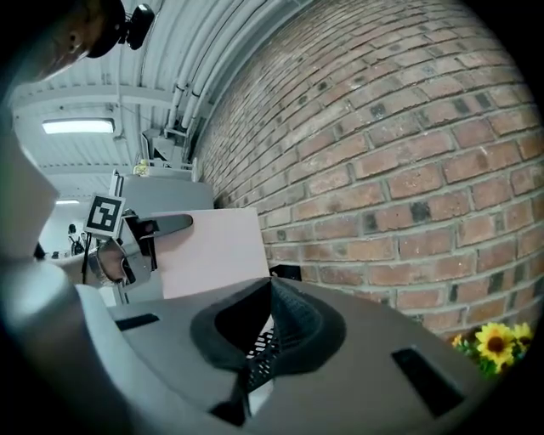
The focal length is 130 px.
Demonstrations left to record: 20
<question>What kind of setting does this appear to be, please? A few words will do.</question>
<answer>Indoors, beneath a white corrugated ceiling</answer>
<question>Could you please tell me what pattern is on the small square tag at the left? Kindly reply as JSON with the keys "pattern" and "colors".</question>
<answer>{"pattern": "blocky square marker code", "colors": ["black", "white"]}</answer>
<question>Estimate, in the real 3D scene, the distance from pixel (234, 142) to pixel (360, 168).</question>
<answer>Approx. 670 millimeters</answer>
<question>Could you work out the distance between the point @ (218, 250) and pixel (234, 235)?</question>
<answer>Approx. 44 millimeters</answer>
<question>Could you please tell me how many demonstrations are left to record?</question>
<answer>There are 20 demonstrations left to record.</answer>
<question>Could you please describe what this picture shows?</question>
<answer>A fisheye view from a gripper-mounted camera shows a brick wall on the right, yellow flowers in the lower right corner, a pale flat panel near the middle, and another device with a black-and-white square marker on the left.</answer>
